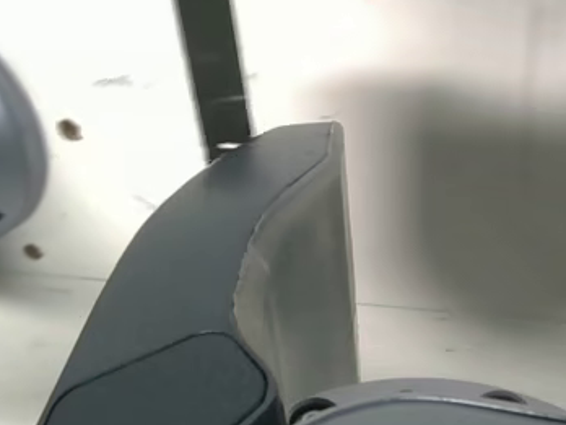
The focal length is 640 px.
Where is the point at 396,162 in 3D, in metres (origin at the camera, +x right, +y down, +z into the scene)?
(0.039, -0.017, 0.214)

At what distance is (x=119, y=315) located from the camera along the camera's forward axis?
0.081 meters

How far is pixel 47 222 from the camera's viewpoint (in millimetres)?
273

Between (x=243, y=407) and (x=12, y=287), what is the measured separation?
0.264 metres

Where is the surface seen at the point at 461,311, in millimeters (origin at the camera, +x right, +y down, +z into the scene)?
(69, 38, 243)

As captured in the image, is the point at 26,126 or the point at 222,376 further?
the point at 26,126

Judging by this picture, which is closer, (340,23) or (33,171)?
(340,23)

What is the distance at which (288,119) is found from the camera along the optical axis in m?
0.215

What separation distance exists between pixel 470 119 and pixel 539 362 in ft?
0.361

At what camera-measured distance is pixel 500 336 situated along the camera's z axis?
0.244 meters

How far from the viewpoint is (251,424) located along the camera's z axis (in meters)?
0.066

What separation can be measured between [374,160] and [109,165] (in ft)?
0.334

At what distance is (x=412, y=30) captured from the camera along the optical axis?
0.187 meters

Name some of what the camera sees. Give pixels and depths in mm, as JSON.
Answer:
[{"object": "strip", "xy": [202, 25], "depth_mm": 205}]

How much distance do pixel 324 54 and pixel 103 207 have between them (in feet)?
0.376

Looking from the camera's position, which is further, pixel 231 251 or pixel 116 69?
pixel 116 69

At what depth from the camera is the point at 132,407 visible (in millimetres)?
70

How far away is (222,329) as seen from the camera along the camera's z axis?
0.076 metres
